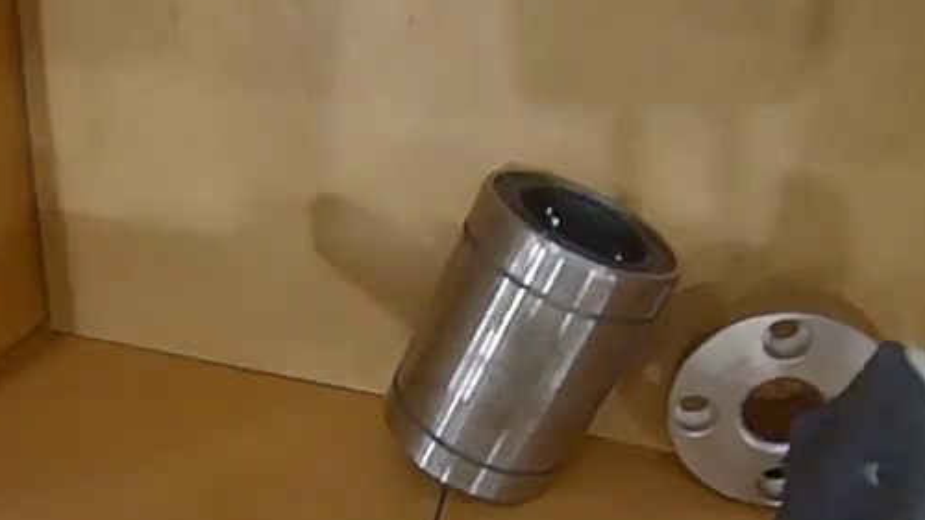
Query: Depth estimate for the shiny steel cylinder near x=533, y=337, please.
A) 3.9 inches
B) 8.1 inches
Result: B)
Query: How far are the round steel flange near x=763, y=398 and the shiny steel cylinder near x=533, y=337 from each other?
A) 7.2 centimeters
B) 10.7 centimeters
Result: A)
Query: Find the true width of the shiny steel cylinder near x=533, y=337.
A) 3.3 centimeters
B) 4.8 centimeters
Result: B)
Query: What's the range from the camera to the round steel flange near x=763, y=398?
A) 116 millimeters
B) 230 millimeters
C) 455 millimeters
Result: B)
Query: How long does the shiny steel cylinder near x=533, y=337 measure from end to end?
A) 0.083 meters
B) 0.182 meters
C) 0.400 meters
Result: A)
